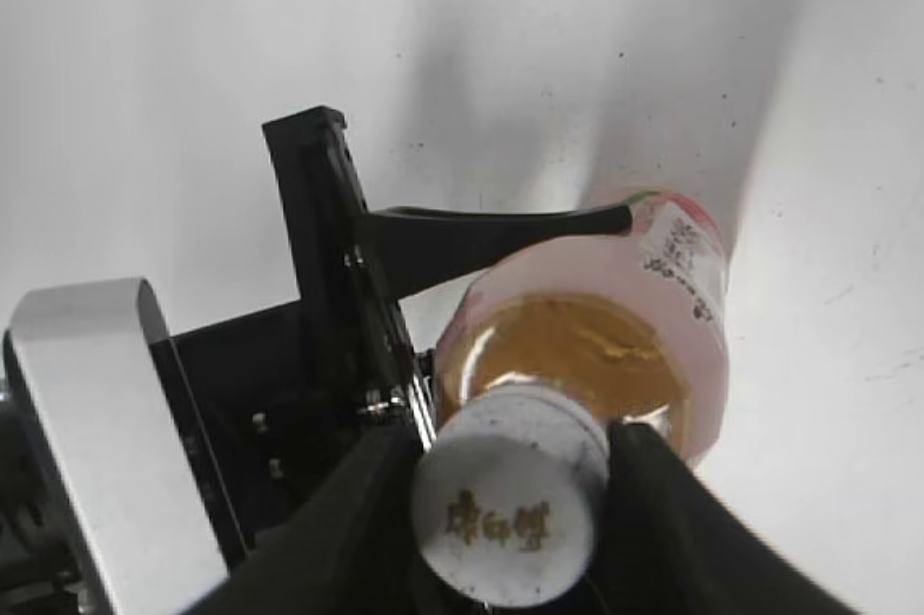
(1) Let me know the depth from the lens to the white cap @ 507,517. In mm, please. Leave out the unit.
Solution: 107
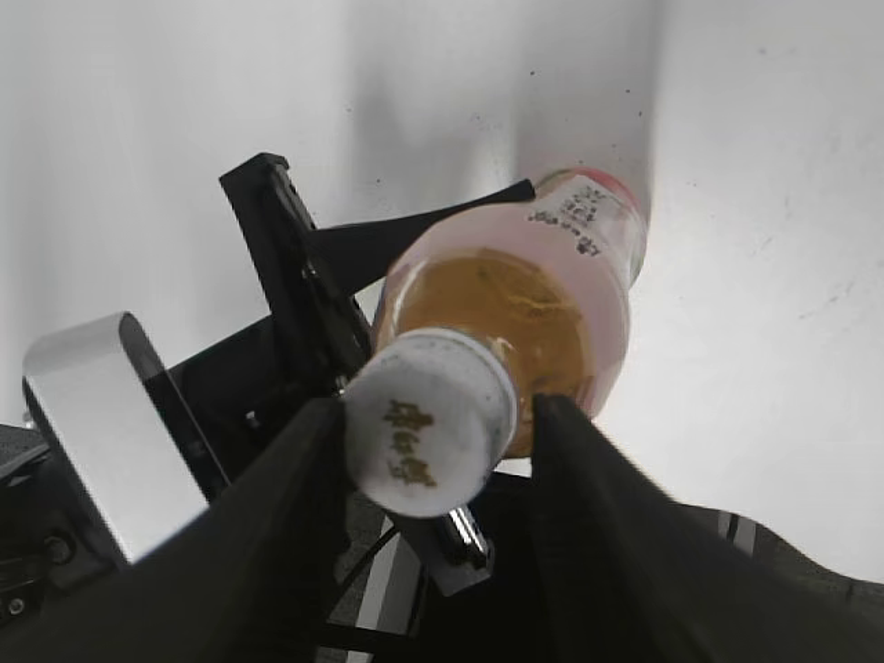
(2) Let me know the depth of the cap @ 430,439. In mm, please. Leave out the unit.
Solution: 105
